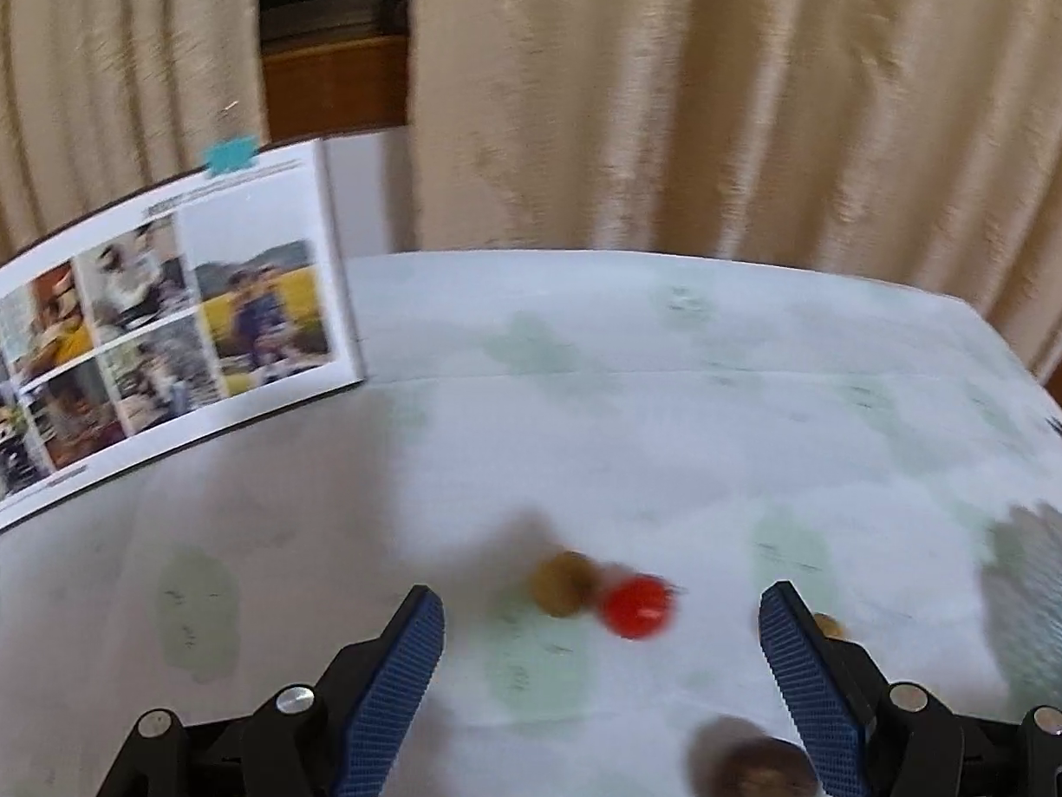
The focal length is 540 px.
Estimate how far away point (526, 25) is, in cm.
40.2
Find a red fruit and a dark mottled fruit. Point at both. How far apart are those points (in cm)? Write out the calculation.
Red fruit: at (638, 608), depth ≈ 19.6 cm
Dark mottled fruit: at (763, 780), depth ≈ 15.1 cm
Gap in the image plane ≈ 6.7 cm
Depth gap = 19.6 − 15.1 = 4.5 cm
Total distance = √(gap in the image plane² + depth gap²) = √(6.7² + 4.5²) = 8.1 cm
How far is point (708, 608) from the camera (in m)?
0.219
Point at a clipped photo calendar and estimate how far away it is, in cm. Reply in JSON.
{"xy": [190, 310], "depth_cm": 20.8}
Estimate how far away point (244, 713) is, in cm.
15.6
